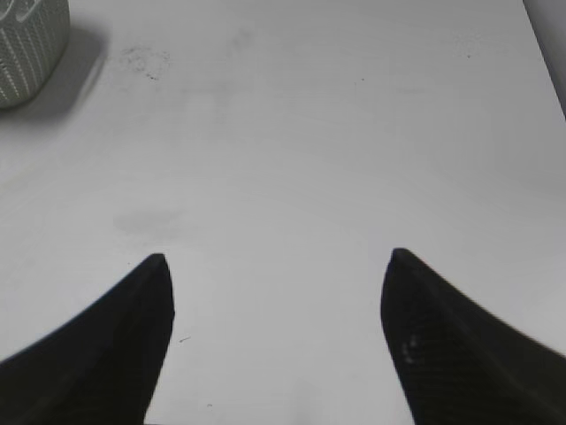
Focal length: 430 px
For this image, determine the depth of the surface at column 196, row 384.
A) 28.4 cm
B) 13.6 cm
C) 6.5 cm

A

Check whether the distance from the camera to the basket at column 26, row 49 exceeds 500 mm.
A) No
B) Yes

A

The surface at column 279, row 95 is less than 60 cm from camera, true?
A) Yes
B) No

A

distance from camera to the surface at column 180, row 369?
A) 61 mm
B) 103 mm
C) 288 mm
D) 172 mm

C

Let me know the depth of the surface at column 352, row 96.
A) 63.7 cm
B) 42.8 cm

B

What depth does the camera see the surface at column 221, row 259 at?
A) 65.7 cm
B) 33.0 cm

B

